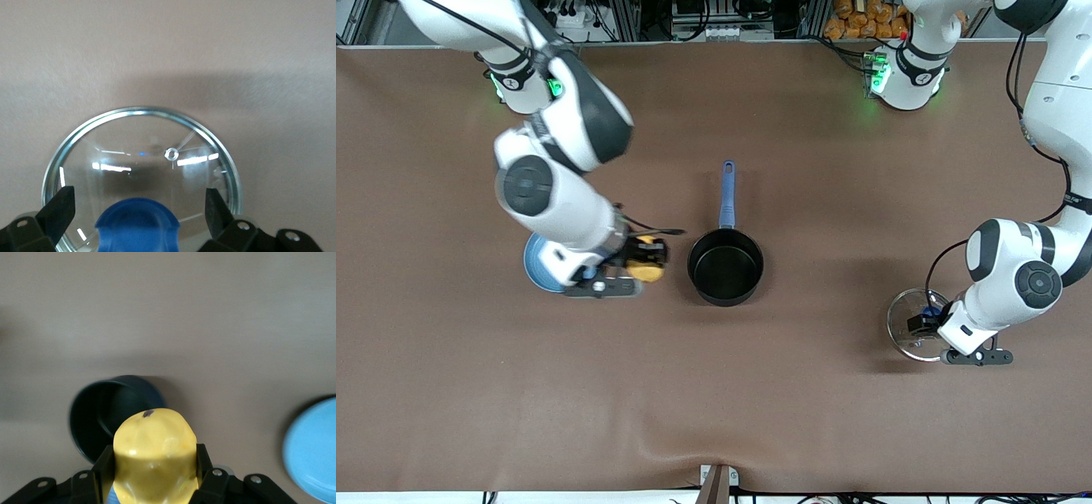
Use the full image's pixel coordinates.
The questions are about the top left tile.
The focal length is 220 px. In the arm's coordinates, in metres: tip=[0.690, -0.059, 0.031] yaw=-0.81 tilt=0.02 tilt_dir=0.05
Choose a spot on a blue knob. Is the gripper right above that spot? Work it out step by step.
Blue knob: at (138, 231)
Spot straight below the gripper: (140, 200)
Offset right in the picture ≈ 0.000 m
Offset up in the picture ≈ -0.006 m
Picture right, in the arm's axes = (cos(yaw), sin(yaw)) = (cos(-0.81), sin(-0.81)) = (0.689, -0.724)
Picture up, in the arm's axes = (-sin(yaw), cos(yaw)) = (0.724, 0.689)
Move = offset right * picture right + offset up * picture up = 0.000 * (0.689, -0.724) + (-0.006) * (0.724, 0.689) = (-0.004, -0.004) m
New position = tip + move = (0.690, -0.059) + (-0.004, -0.004) = (0.686, -0.063) m
Length of the move = sqrt((-0.004)^2 + (-0.004)^2) = 0.006 m
Lined up (within 0.02 m)? 0.006 < 0.02, so yes
